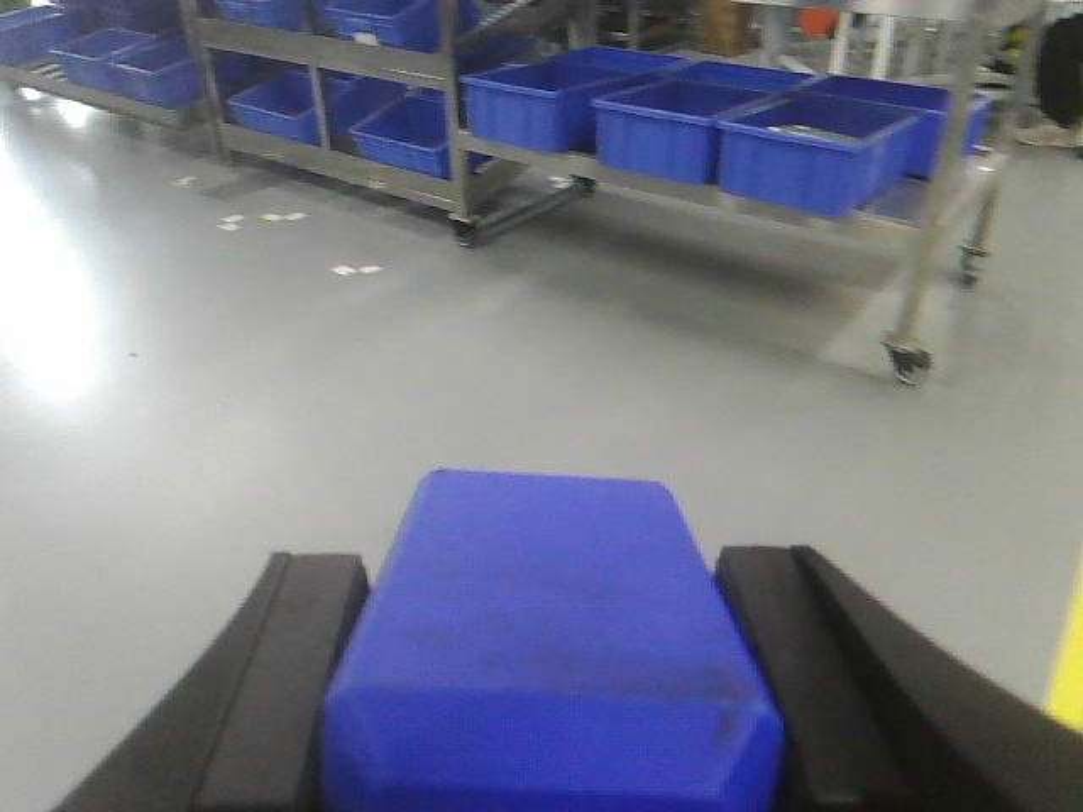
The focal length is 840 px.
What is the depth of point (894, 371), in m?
2.048
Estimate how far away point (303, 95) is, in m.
3.355
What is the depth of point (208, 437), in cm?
188.2
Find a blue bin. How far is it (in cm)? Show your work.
Position in the image: (821, 176)
Edge pixels: (722, 139), (902, 167)
Size in pixels = √((902 − 722)² + (167 − 139)²) = 182 px
Real size ≈ 43.9 cm
Distance = focal length × real size / size in pixels = 840 × 43.9 / 182 = 202.6 cm
